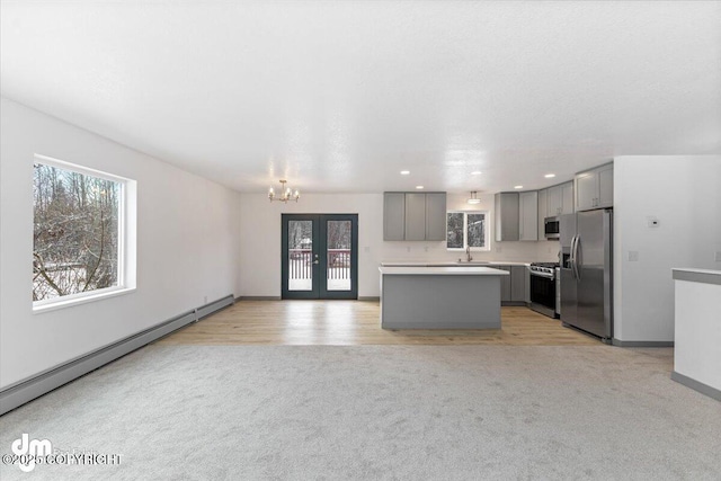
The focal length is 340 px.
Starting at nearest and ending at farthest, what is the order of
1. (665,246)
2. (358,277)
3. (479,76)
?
(479,76), (665,246), (358,277)

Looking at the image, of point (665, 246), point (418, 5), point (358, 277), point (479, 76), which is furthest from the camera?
point (358, 277)

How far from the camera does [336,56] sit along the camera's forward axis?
206 centimetres

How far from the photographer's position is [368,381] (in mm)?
3330

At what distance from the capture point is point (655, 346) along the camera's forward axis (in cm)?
443

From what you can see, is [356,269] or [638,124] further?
[356,269]

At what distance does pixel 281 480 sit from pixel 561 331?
4884 millimetres

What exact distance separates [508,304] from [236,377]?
5875 millimetres

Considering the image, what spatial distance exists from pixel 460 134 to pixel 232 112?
7.34ft

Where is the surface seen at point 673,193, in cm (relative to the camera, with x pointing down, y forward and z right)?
(-61, 440, 406)

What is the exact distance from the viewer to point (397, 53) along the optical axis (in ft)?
6.61

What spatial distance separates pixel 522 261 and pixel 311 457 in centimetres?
701

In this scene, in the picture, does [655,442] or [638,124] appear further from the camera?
[638,124]

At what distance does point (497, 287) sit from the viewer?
5387 mm

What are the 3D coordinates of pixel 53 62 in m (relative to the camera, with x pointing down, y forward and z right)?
(-1.13, 2.15, -1.95)

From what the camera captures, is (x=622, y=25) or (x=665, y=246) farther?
(x=665, y=246)

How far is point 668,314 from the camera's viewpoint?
4.41 m

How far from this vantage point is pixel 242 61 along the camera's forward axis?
6.94 ft

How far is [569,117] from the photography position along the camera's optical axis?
3.06m

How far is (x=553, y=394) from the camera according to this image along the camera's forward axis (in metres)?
3.04

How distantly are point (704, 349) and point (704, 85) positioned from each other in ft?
7.68

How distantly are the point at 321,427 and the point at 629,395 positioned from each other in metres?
2.75

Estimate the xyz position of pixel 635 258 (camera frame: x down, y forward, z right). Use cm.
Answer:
(24, 445, 362)
